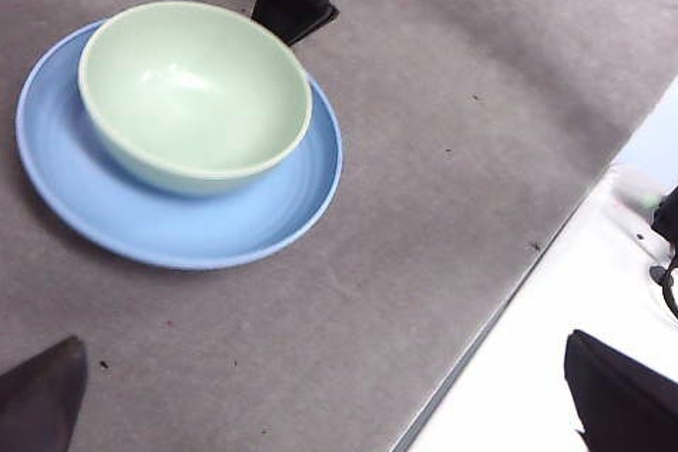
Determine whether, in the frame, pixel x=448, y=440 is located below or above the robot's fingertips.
Below.
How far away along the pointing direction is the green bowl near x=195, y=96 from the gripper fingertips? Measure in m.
~0.353 m.
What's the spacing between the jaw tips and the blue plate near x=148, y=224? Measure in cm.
~30.5 cm.
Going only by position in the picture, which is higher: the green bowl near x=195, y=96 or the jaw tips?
The green bowl near x=195, y=96.
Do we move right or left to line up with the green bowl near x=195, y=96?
Left.
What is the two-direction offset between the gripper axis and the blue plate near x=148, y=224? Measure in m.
0.114 m left; 0.088 m down.
